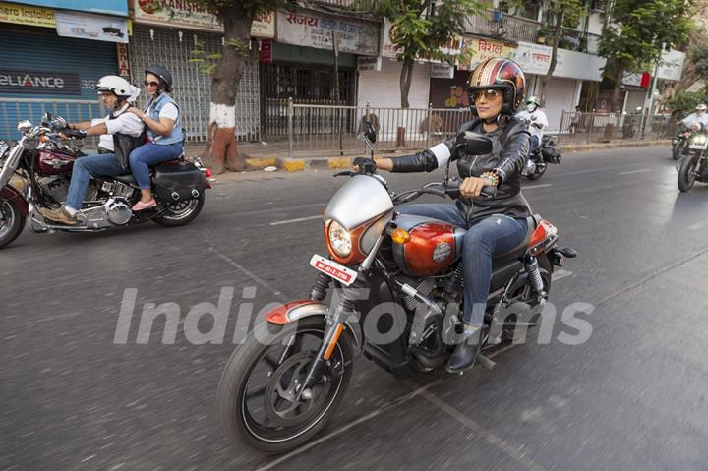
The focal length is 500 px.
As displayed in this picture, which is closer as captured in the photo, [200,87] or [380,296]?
[380,296]

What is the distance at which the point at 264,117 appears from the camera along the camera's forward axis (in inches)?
604

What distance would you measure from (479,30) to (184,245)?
1860 centimetres

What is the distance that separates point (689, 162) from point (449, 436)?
9.57m

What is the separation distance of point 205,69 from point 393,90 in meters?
9.94

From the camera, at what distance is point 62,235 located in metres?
5.62

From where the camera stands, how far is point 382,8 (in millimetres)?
13992

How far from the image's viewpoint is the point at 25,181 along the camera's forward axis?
16.9 ft

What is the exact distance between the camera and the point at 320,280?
2.39 metres

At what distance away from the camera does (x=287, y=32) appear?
14164 millimetres

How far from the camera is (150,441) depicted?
2387mm

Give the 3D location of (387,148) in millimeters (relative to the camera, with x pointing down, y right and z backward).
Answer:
(-2367, 928, -13547)

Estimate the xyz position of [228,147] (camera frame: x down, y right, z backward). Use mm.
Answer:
(-1872, -2652, -10477)

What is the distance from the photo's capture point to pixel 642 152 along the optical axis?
725 inches

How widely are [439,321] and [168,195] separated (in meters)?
4.21

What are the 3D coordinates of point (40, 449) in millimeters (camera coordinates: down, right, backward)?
(993, -1451, -2295)

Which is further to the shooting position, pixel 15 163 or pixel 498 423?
pixel 15 163

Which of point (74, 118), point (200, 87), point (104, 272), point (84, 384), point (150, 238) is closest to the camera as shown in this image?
point (84, 384)

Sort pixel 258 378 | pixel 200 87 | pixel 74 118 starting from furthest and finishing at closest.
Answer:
pixel 200 87 → pixel 74 118 → pixel 258 378

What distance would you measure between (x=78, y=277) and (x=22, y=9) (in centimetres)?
894

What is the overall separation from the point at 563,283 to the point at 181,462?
3742 mm

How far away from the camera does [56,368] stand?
2.95 metres
